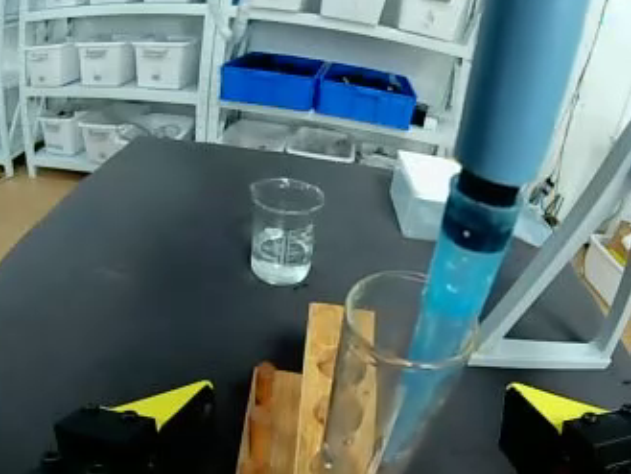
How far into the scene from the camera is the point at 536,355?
31.3 centimetres

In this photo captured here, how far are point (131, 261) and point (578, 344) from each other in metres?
0.448

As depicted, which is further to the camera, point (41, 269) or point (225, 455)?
point (41, 269)

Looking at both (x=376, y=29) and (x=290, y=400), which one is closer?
(x=290, y=400)

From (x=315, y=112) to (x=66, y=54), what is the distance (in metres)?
1.358

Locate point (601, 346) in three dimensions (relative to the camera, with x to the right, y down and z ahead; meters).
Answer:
(0.276, 0.107, 0.312)

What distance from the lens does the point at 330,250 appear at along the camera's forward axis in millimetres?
441

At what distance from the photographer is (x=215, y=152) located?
2.054 feet

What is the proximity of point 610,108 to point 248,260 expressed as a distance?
269.9 cm

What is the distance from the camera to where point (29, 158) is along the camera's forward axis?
76.53 inches

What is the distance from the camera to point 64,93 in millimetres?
1712

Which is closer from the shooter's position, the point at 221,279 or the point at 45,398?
the point at 45,398

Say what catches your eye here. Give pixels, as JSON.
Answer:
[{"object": "pipette", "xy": [518, 12]}, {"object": "clear test tube", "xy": [374, 411]}]

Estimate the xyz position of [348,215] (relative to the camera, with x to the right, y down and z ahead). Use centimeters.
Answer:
(4.1, -2.7, 51.1)

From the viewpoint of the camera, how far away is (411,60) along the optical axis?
2.029m

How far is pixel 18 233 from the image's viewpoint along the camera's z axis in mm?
1552

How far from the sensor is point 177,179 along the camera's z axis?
0.531m

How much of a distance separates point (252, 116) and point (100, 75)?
863mm
